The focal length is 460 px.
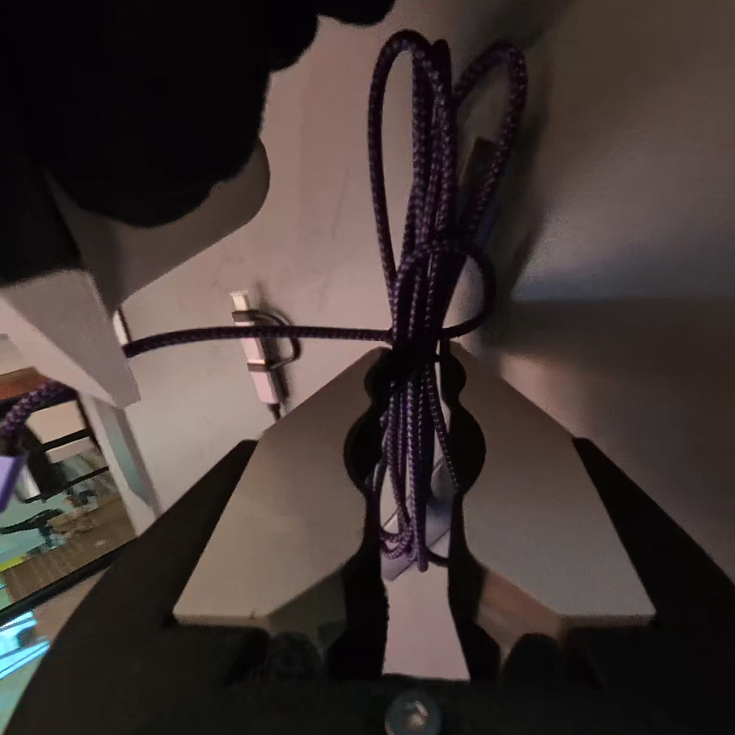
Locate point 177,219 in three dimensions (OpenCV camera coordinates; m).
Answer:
(-0.034, -0.027, 0.092)

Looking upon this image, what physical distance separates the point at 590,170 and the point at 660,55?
2.4cm

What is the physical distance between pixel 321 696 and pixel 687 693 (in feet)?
0.141

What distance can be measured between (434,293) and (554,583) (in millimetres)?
82

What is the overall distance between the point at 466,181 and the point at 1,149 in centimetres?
9.4

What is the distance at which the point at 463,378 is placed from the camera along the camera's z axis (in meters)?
0.113

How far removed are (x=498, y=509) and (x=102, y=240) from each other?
8.6 cm

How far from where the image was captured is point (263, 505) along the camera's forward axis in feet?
0.266

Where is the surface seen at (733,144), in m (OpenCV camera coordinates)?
(0.074, -0.045, 0.088)

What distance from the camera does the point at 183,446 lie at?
16.19 inches

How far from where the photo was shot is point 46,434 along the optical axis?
3.603 m

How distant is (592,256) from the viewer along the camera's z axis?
0.115m

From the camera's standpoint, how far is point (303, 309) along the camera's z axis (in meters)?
0.216

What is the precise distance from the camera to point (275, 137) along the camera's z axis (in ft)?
0.626

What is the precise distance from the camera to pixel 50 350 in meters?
0.098

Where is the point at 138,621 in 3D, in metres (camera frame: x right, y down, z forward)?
(-0.030, 0.034, 0.064)

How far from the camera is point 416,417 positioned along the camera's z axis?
140 millimetres

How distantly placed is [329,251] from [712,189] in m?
0.130
